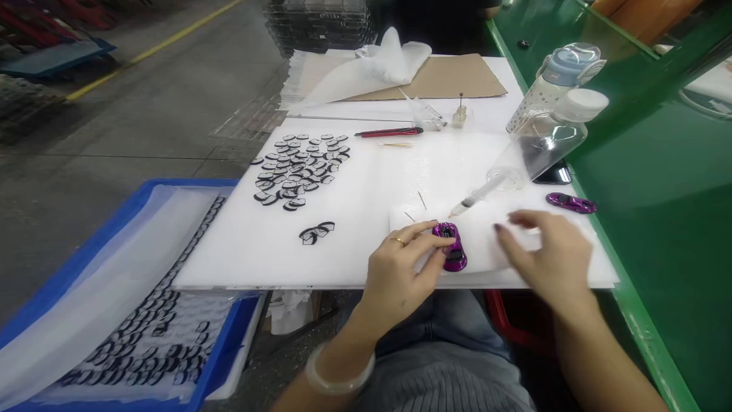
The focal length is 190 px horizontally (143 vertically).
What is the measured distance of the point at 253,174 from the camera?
0.40 meters

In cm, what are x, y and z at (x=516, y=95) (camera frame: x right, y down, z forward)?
(40.5, -40.7, 43.2)

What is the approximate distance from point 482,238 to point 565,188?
21.4cm

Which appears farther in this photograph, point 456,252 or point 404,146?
point 404,146

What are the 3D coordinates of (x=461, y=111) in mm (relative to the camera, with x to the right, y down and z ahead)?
(190, -254, 348)

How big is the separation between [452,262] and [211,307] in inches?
22.76

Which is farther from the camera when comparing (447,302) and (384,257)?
(447,302)

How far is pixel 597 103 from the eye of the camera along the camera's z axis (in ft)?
0.41

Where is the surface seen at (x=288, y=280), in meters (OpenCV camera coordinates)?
(-0.097, 0.134, 0.300)

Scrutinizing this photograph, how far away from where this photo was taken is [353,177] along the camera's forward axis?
35.1cm

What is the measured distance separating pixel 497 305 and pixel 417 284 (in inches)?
31.74

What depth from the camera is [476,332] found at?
31.4 centimetres

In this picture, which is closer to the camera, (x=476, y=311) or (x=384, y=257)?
(x=384, y=257)

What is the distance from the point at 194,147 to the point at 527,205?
2.27 metres

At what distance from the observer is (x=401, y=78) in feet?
1.62

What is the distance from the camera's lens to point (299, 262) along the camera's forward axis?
0.984 feet

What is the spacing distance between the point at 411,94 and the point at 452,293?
0.66 meters

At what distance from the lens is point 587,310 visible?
0.13m

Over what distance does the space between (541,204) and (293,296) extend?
2.820ft

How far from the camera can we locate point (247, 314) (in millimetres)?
485

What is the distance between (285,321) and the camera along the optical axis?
29.55 inches
